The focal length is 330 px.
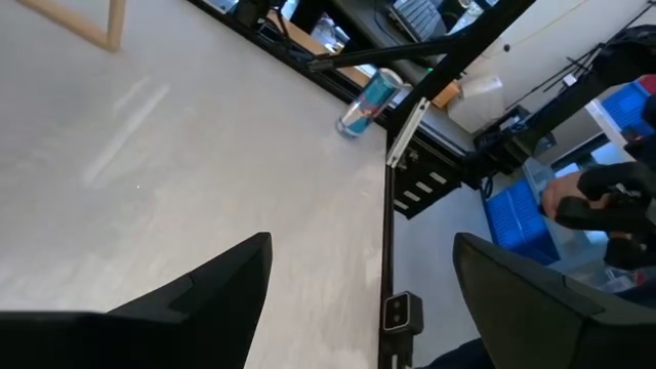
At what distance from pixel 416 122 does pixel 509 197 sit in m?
2.282

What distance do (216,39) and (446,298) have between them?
1690 millimetres

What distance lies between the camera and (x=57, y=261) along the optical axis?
284 mm

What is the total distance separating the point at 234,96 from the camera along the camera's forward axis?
52.1 centimetres

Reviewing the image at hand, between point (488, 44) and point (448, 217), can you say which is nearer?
point (488, 44)

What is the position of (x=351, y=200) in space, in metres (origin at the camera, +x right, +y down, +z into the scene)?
(0.033, 0.020, 0.541)

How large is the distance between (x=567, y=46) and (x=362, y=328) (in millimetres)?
3666

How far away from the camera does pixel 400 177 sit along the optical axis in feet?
2.685

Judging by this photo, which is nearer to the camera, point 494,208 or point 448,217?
point 448,217

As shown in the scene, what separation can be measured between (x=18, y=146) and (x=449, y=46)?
2.030 feet

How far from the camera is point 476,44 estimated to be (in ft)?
1.886

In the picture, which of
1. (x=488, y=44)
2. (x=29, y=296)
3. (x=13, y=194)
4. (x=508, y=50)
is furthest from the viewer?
(x=508, y=50)

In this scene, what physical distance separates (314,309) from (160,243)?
7.40 inches

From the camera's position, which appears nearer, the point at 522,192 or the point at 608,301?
the point at 608,301

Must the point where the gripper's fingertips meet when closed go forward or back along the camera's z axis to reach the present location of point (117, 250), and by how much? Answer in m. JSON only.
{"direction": "forward", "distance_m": 0.204}

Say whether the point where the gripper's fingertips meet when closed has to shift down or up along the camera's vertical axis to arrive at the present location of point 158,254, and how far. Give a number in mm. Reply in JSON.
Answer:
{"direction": "down", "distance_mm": 48}

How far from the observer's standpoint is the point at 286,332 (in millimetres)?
363

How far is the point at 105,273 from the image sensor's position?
0.980ft

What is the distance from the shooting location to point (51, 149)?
330 millimetres

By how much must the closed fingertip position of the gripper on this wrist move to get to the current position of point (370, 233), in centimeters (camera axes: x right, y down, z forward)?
(5.2, 5.3, 41.6)

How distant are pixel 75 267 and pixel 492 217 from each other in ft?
9.058

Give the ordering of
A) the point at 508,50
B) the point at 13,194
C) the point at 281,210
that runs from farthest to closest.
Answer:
the point at 508,50
the point at 281,210
the point at 13,194

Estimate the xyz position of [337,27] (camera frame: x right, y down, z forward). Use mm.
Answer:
(18, -438, 901)

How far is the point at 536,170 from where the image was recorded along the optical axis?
104.94 inches

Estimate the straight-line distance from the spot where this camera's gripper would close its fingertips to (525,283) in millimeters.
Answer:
50

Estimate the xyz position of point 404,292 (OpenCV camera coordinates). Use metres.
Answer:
(0.095, 0.136, 0.430)

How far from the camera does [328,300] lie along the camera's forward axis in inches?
16.30
